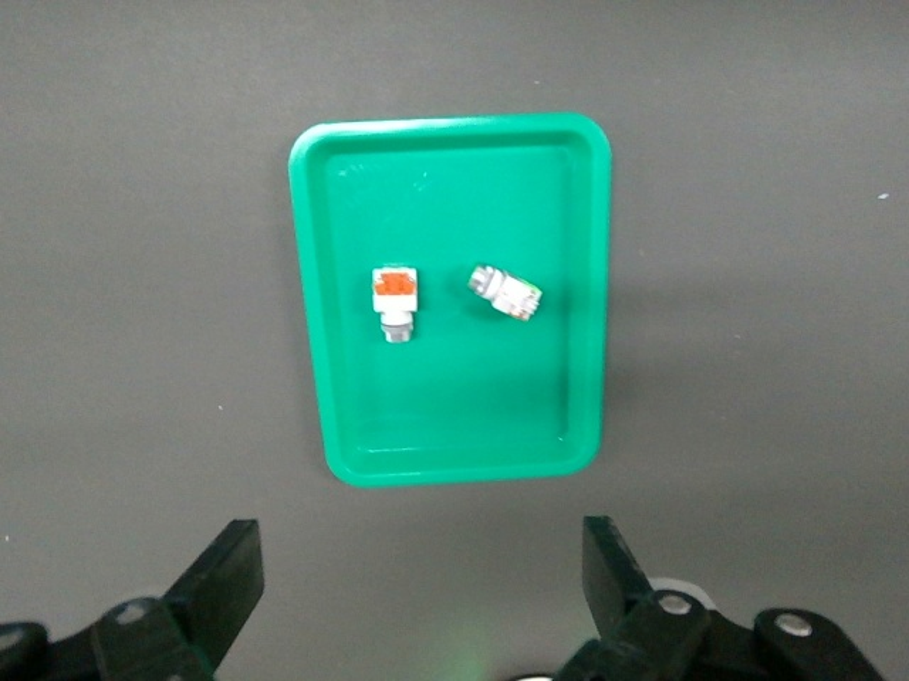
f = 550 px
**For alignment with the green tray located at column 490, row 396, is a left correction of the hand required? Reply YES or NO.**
NO

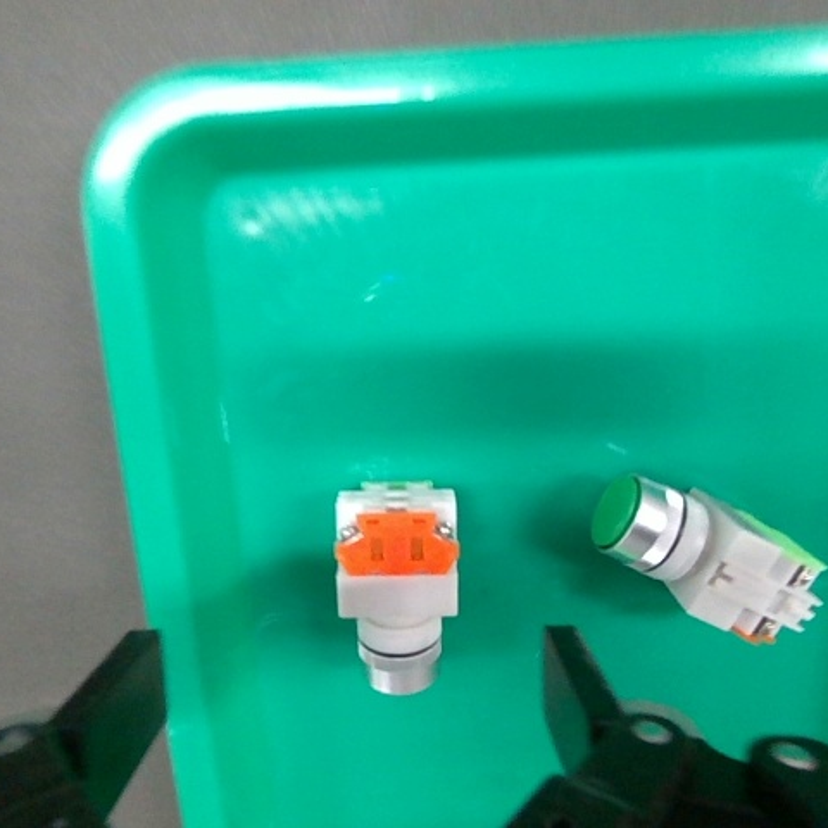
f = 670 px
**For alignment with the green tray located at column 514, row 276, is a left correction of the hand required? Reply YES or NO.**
NO

